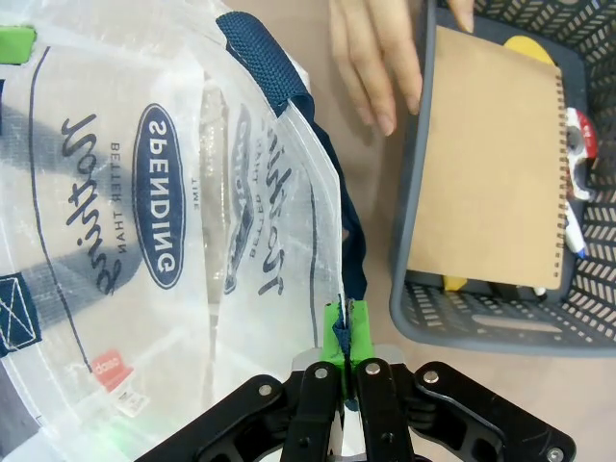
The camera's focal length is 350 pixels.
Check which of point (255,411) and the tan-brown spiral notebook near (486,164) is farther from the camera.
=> tan-brown spiral notebook near (486,164)
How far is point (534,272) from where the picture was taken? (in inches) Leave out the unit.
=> 10.7
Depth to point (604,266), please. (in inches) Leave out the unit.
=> 10.1
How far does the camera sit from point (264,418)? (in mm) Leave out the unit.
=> 85
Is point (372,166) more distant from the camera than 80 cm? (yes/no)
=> No
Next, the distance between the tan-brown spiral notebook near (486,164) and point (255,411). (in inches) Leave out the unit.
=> 10.9
